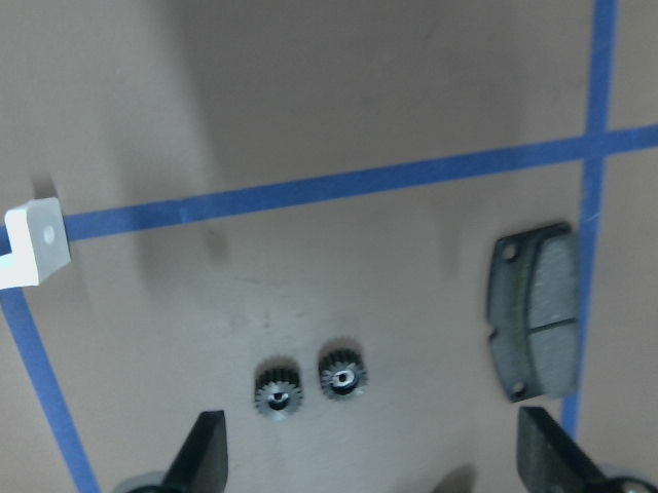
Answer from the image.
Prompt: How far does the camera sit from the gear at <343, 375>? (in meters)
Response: 0.218 m from the camera.

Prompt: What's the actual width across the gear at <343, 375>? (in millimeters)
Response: My estimate is 21 mm.

